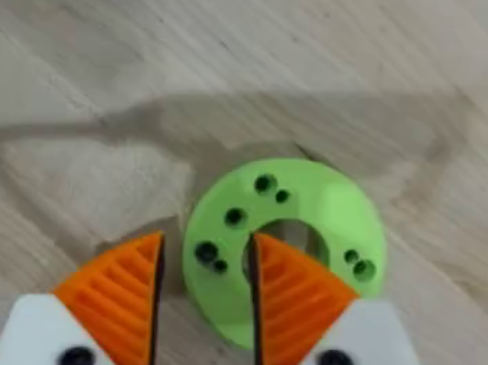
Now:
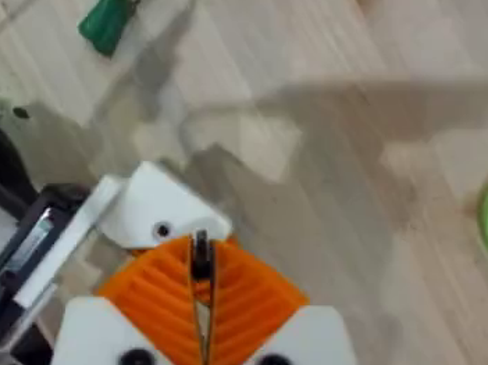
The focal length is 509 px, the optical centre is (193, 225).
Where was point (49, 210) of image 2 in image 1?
out of view
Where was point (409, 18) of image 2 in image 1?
out of view
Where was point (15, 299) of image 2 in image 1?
out of view
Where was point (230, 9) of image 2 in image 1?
out of view
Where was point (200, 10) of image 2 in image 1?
out of view
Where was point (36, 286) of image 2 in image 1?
out of view
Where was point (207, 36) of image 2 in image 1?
out of view
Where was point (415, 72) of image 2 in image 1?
[6, 126]
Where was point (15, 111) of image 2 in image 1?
out of view
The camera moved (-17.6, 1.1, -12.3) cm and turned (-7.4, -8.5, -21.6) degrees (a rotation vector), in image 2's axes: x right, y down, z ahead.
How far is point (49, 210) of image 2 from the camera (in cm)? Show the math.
Same point in image 1: out of view, so can't triangulate
Depth ≈ 21.9 cm
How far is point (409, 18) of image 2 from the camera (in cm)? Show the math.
Same point in image 1: out of view, so can't triangulate
Depth ≈ 34.5 cm
